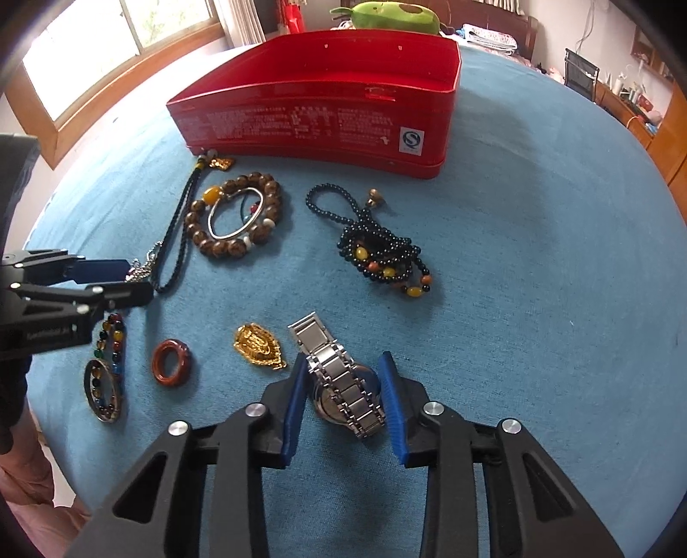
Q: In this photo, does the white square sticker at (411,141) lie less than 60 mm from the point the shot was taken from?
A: Nope.
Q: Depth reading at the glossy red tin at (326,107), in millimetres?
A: Roughly 138 mm.
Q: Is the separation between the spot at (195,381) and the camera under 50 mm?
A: Nope.
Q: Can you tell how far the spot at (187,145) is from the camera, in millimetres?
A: Roughly 202 mm.
